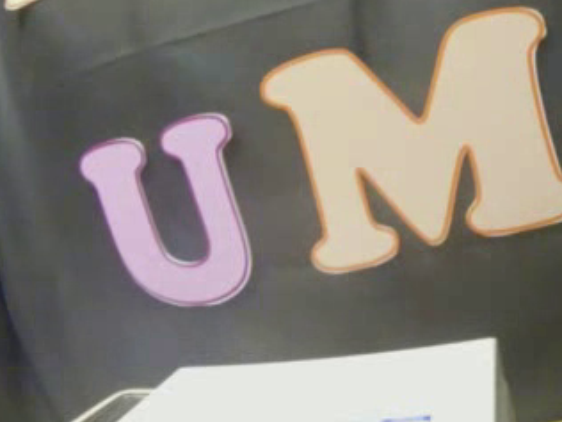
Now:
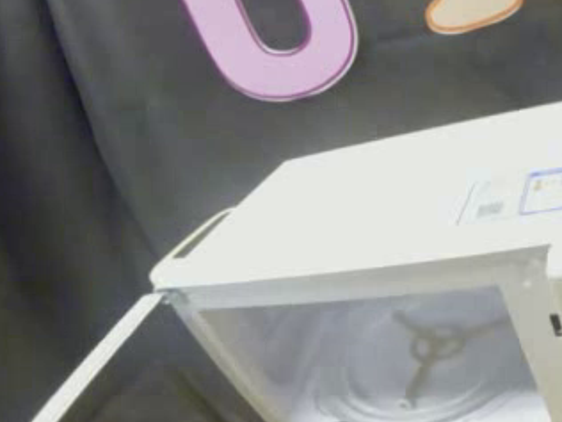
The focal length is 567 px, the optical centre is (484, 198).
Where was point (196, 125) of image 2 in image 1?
[102, 307]
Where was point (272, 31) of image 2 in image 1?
[176, 241]
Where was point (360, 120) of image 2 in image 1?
[247, 331]
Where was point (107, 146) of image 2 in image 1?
[18, 309]
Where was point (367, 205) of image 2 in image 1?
out of view
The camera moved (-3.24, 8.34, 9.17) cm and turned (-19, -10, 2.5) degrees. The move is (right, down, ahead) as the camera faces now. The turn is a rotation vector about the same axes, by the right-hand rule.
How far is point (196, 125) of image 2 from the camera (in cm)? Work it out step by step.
Same point in image 1: (102, 307)
Lens distortion: too large to triangulate
Estimated depth ≈ 78.5 cm
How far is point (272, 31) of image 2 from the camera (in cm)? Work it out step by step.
Same point in image 1: (176, 241)
Lens distortion: too large to triangulate
Estimated depth ≈ 68.7 cm
